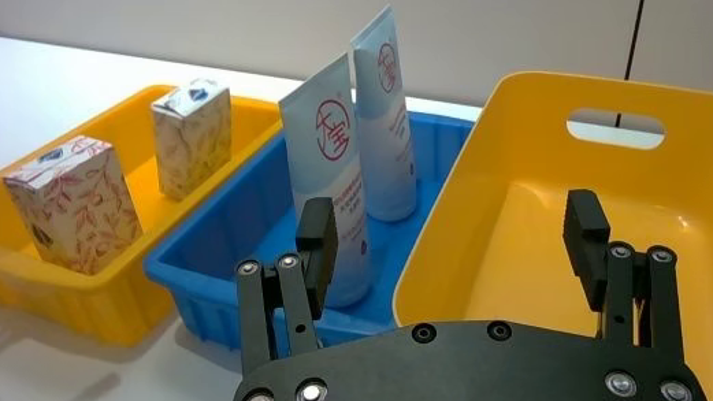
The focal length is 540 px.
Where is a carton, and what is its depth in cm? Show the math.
Location: (192, 137)
Opposite edges: (155, 144), (230, 135)
Size in the image = sqrt((230 - 155)**2 + (144 - 135)**2) = 76 px
Real size ~ 6.3 cm
Depth = focal length * real size / size in the image = 540 * 6.3 / 76 = 44.8 cm
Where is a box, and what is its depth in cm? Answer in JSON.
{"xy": [75, 207], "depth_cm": 35.5}
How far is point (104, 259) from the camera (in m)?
0.384
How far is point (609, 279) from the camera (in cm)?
15.0
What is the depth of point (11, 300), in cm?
38.7
